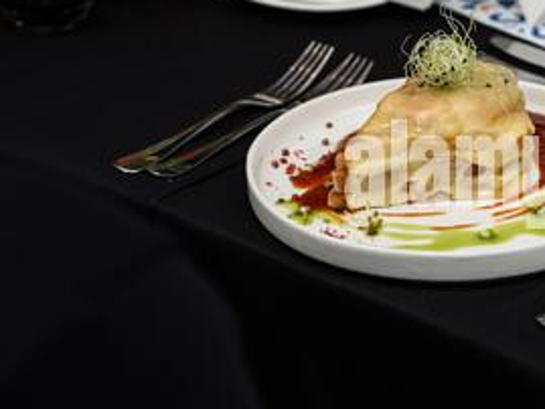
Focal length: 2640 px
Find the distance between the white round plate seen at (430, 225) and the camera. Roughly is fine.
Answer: Around 1.7m.
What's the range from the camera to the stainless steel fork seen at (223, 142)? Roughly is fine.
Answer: Around 1.8m.
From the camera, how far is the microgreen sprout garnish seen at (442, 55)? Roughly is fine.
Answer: Around 1.7m.
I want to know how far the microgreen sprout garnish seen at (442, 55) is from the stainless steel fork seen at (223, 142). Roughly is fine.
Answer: Around 0.2m.
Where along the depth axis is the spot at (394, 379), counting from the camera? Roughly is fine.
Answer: Around 1.6m.
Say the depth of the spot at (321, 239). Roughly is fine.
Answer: Around 1.6m.
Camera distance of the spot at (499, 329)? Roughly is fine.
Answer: Around 1.6m.
